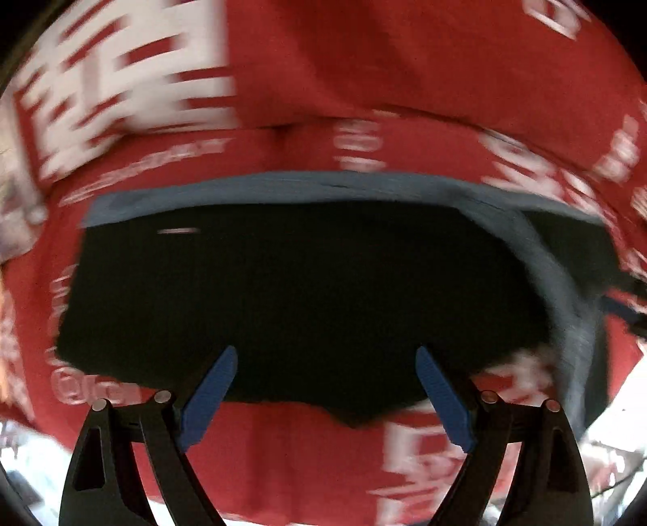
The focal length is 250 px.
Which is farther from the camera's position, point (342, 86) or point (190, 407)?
point (342, 86)

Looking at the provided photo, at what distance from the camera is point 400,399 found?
147 mm

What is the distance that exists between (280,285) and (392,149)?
0.19 meters

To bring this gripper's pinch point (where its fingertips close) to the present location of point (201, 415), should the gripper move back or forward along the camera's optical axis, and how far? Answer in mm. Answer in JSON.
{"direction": "back", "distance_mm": 61}

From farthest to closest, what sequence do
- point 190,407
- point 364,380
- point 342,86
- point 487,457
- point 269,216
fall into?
point 342,86 → point 269,216 → point 364,380 → point 190,407 → point 487,457

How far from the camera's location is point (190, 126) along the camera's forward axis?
23.8cm

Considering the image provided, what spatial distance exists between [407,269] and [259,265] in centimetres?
10.4

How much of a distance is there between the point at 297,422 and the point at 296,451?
0.087ft

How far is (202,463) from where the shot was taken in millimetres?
148

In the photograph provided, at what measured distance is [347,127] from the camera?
25.5cm

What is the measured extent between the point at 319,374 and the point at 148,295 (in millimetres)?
137

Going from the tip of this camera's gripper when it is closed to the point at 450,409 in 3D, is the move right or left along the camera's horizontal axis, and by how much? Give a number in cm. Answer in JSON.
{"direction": "right", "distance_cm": 4.5}

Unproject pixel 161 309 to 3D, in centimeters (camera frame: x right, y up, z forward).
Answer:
(-11.8, -2.4, 15.2)

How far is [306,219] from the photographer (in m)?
0.18

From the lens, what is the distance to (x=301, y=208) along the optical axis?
187 mm

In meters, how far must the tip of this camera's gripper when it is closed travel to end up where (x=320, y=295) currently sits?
0.04

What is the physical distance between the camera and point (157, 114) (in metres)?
0.21

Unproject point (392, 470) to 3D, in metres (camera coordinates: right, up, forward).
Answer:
(0.053, -0.153, 0.148)

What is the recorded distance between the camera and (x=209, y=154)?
231 mm

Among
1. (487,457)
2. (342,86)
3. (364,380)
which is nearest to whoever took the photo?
(487,457)

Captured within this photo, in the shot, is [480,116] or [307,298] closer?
[307,298]

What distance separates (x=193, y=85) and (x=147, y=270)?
0.20m

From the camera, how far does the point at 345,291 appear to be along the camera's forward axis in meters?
0.17

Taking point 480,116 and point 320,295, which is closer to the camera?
point 320,295

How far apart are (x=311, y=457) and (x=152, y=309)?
165mm

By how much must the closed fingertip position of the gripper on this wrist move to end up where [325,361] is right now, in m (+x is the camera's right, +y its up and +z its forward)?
(0.000, -0.021, 0.025)

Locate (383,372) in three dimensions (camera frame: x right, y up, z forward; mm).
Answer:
(37, -62, 150)
